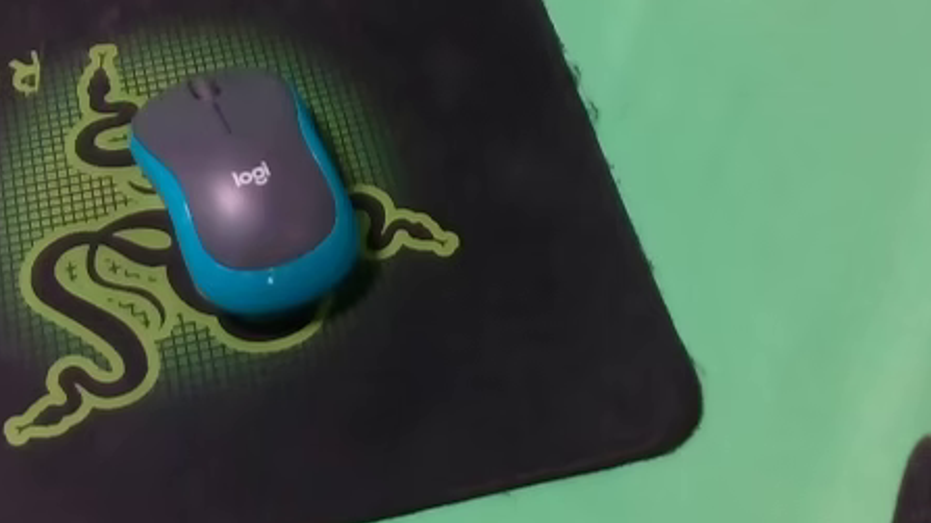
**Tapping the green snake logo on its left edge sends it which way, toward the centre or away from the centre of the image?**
Toward the centre

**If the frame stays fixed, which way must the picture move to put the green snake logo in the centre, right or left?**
Right

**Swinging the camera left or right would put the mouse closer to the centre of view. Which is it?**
Left

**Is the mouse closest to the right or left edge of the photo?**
Left

